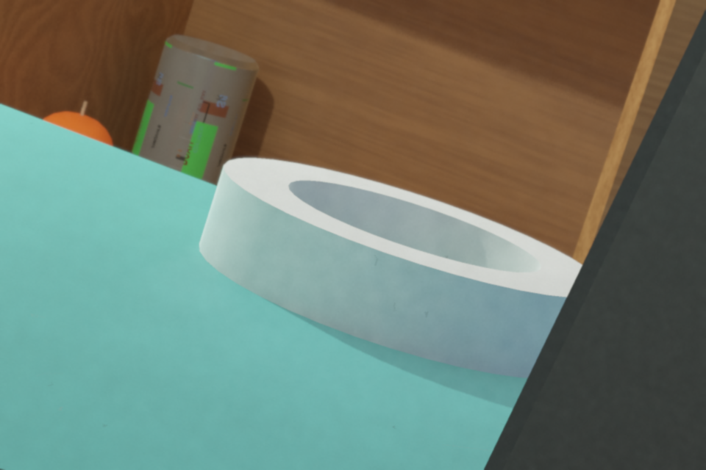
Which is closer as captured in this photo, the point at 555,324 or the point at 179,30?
the point at 555,324

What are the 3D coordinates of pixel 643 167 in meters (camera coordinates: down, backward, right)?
(-0.011, -0.414, 0.049)

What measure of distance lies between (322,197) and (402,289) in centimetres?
8.7

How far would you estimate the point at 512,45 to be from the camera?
183.3 centimetres

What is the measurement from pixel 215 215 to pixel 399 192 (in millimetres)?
83

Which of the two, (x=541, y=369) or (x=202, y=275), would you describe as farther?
(x=202, y=275)

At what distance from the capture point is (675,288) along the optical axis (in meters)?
0.383

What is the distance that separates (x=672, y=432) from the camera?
0.366m

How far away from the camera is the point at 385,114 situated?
1877mm

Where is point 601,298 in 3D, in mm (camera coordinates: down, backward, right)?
(11, -408, 42)

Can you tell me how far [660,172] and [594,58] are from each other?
4.638ft

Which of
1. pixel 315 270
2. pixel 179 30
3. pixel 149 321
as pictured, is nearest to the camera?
pixel 149 321

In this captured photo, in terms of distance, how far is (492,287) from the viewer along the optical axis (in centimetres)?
64.4

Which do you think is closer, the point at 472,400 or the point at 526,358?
the point at 472,400

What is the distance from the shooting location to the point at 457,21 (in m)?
1.850

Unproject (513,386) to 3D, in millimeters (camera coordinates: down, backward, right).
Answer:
(40, -645, 43)

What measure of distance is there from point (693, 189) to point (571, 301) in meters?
0.039

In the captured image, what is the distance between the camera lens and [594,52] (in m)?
1.808

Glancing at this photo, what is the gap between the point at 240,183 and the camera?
0.672m

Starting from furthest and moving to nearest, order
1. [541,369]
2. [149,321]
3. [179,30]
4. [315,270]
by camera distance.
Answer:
[179,30]
[315,270]
[149,321]
[541,369]

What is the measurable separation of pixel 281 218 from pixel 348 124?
4.071ft

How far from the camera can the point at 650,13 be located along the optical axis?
1.790 m

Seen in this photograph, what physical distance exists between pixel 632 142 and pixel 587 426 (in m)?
0.763
